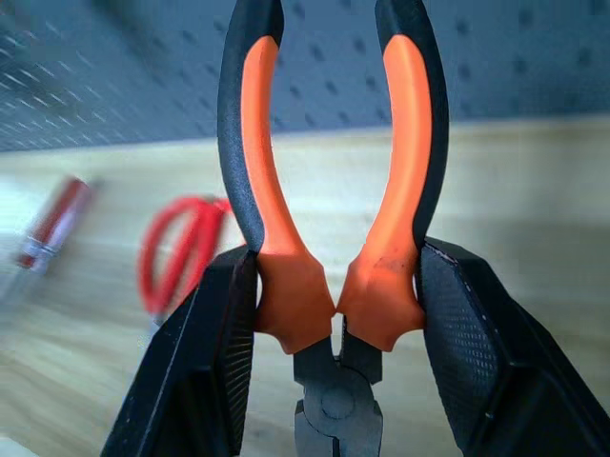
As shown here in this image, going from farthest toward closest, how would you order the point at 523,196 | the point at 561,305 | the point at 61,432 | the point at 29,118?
the point at 29,118 → the point at 61,432 → the point at 523,196 → the point at 561,305

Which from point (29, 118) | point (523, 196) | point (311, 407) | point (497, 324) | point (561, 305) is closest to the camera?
point (497, 324)

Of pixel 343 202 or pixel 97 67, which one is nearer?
pixel 343 202

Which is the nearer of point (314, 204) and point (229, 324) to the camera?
point (229, 324)

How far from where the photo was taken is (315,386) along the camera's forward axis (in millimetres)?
88

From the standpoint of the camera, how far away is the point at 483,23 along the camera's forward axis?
0.17 meters

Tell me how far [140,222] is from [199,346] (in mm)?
255

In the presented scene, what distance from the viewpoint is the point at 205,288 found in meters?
0.07

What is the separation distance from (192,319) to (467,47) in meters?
0.18

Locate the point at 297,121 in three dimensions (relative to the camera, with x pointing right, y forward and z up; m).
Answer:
(-0.001, 0.258, 0.074)

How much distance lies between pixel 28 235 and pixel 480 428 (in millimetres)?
392

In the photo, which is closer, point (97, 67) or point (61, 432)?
point (61, 432)

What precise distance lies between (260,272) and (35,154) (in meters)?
0.45

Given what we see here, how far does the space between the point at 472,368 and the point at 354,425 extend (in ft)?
0.11

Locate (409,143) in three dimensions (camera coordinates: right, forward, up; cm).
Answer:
(2.5, 8.6, 2.0)

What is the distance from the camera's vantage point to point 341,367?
0.285ft

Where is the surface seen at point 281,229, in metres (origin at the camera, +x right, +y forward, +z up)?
(-0.004, 0.087, 0.000)

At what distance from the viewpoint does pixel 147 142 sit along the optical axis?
0.34m

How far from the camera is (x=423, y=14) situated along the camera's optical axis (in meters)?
0.09

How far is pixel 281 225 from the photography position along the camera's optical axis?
0.09 m

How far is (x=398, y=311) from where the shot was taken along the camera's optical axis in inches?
3.37

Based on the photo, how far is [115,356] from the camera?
9.32 inches
